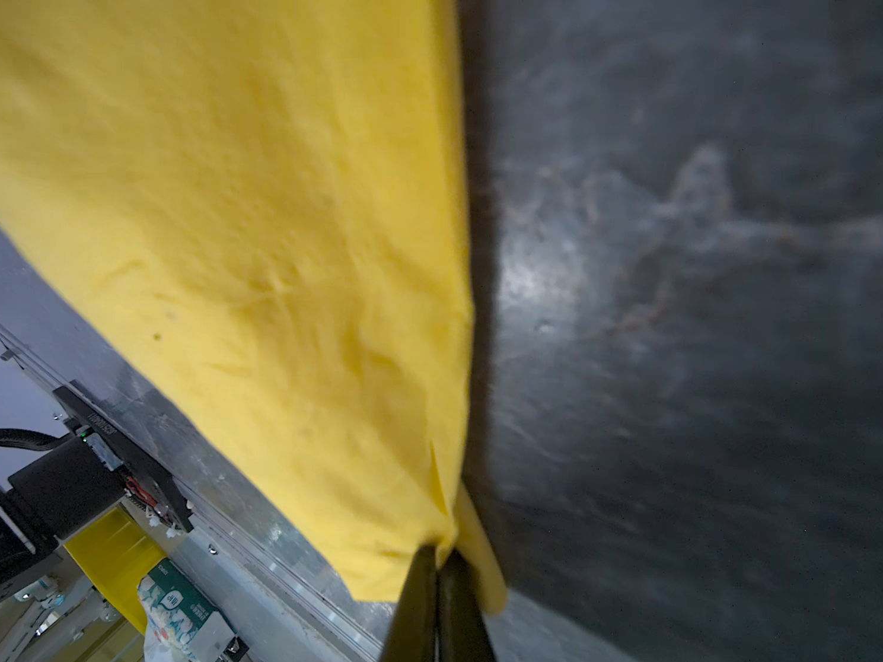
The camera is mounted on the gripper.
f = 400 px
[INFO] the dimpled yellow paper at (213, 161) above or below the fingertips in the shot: above
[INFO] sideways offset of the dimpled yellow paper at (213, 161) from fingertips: left: 3 centimetres
